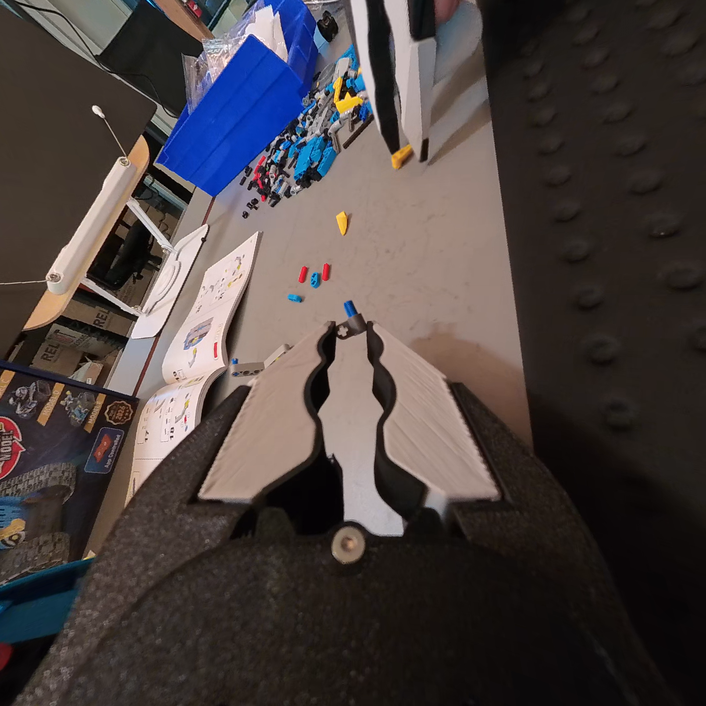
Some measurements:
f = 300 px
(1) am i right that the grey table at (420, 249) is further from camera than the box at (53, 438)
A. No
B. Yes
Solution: A.
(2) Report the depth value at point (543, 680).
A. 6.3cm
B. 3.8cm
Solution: B.
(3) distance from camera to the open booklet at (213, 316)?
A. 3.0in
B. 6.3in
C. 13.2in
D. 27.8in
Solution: C.
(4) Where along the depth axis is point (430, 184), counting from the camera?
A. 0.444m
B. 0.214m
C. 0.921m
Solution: B.
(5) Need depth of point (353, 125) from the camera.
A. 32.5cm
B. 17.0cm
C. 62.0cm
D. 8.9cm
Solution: A.
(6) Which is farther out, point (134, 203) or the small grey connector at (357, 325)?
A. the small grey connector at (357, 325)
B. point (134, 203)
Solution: B.
